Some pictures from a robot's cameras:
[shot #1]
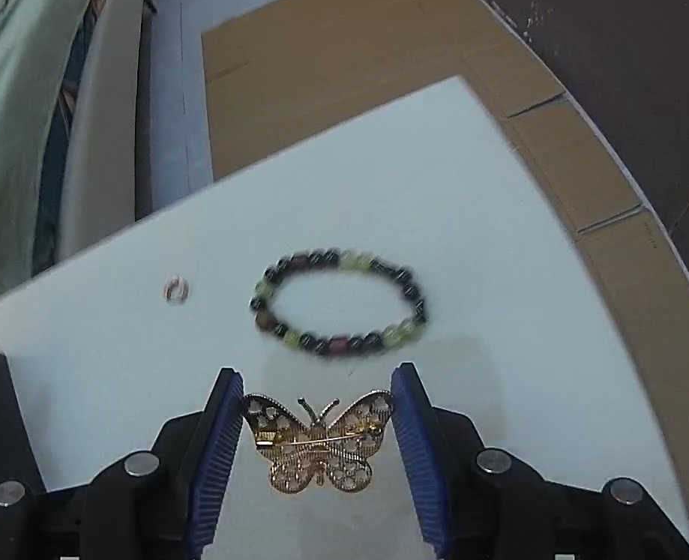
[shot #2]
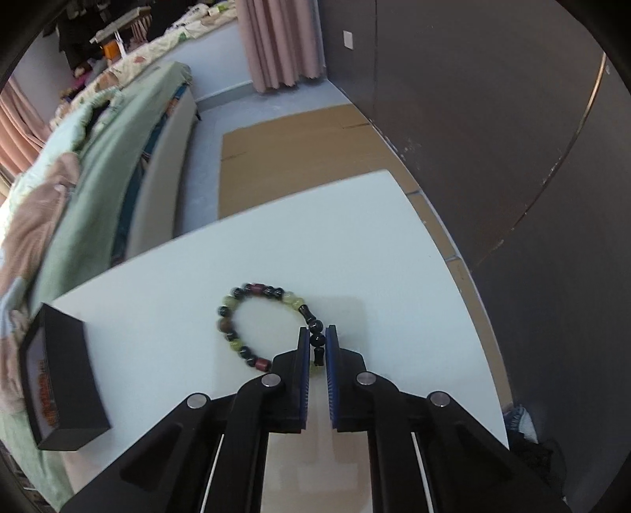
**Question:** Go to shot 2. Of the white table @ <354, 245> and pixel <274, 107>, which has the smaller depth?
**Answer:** the white table @ <354, 245>

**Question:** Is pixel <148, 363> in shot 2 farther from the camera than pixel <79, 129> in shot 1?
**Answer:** no

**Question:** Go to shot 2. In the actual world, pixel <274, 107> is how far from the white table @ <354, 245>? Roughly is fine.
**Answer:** 131 centimeters

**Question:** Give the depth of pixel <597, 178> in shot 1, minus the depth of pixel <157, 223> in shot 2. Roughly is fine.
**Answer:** 9 centimeters

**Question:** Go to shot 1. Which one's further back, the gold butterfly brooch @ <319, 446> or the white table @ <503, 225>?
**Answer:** the white table

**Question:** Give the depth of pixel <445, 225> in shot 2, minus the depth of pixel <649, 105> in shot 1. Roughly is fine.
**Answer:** 15 centimeters

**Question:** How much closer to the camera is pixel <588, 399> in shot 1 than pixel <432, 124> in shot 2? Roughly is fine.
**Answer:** 39 centimeters

